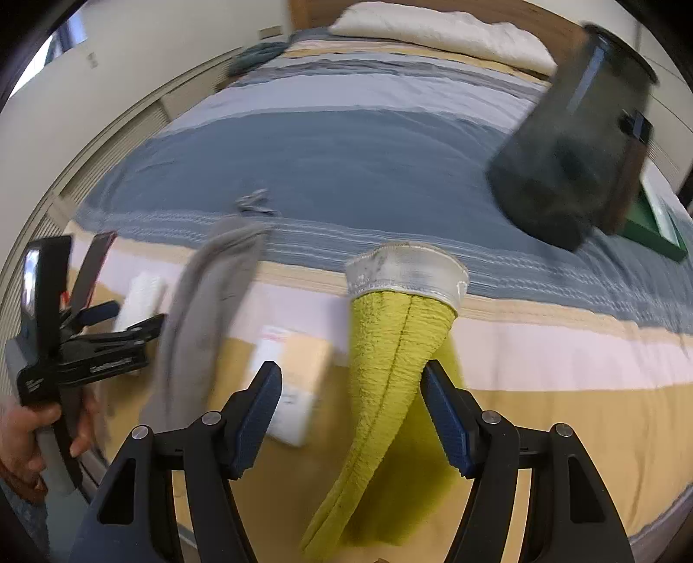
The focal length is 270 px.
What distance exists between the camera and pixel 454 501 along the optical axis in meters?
0.15

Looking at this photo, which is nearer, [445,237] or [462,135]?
[445,237]

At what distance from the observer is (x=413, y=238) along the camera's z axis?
0.912 ft

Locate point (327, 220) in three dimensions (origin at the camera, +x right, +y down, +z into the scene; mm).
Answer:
(-19, -82, 303)

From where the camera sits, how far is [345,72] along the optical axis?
0.66 metres

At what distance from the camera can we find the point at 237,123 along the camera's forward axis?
500 millimetres

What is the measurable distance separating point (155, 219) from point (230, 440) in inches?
17.02

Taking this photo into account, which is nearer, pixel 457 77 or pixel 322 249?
pixel 322 249

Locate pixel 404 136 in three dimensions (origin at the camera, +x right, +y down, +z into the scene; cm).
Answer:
(10.5, -26.7, 39.6)

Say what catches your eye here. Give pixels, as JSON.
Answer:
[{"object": "yellow-green mitt", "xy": [390, 368]}, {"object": "dark green bin", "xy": [644, 224]}]

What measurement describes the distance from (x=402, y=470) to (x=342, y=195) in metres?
0.30

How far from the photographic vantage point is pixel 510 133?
0.42m

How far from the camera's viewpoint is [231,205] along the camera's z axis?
1.108 feet

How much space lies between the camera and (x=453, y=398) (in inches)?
3.43

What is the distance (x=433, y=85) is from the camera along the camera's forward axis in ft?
1.86

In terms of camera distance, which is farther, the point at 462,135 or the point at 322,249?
the point at 462,135

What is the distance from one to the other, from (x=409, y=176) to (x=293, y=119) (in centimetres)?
30.8

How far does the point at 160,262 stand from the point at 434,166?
411 mm
